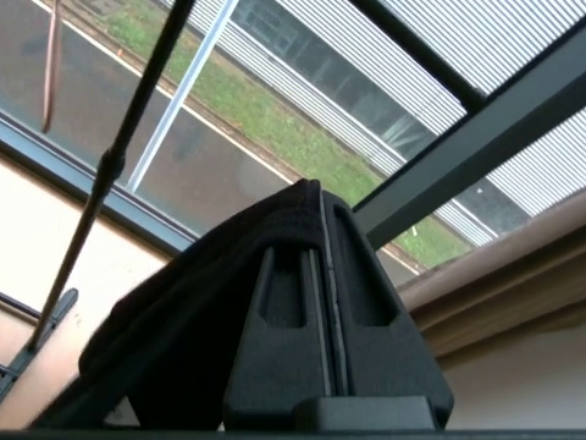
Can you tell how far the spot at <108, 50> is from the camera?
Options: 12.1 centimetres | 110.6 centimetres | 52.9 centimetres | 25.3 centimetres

110.6 centimetres

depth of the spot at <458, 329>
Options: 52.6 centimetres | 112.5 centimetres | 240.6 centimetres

112.5 centimetres

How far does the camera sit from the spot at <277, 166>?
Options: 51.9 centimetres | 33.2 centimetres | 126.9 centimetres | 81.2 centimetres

126.9 centimetres

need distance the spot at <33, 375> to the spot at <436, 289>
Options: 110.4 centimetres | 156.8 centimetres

110.4 centimetres

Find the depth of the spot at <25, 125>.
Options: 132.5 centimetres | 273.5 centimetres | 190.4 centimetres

132.5 centimetres

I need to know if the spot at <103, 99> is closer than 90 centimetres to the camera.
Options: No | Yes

No

